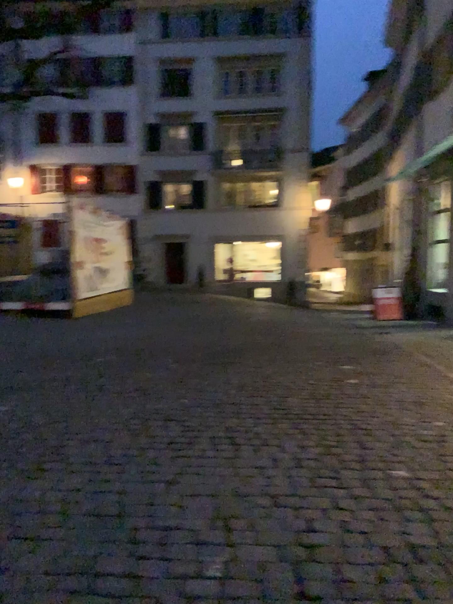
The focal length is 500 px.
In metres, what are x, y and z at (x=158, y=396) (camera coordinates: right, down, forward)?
(-0.64, 0.96, 4.77)

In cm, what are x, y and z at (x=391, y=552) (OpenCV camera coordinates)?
(75, 116, 227)

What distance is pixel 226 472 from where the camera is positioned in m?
3.11

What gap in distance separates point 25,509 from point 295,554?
1386mm

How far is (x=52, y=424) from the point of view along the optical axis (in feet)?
12.7

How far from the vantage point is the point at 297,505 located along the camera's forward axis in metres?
2.69

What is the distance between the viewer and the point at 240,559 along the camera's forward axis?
2.20m

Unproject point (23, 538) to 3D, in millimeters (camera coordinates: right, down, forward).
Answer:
(-941, 1130, 2332)

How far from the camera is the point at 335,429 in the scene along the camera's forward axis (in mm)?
3914

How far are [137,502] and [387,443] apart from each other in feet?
6.20

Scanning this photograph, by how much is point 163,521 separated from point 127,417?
5.56ft

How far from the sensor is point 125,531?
2408 millimetres

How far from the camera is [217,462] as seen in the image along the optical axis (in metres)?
3.25

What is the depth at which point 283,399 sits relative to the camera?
478 cm

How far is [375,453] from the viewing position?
344 centimetres
